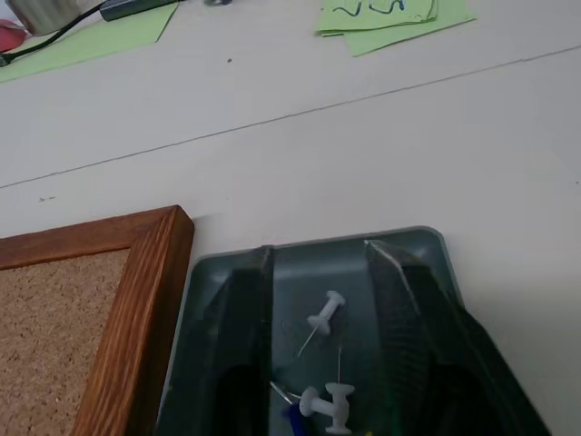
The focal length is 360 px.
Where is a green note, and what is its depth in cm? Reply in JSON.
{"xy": [341, 14], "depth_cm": 25.8}
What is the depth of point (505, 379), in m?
0.059
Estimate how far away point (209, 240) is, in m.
0.163
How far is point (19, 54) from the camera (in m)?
0.394
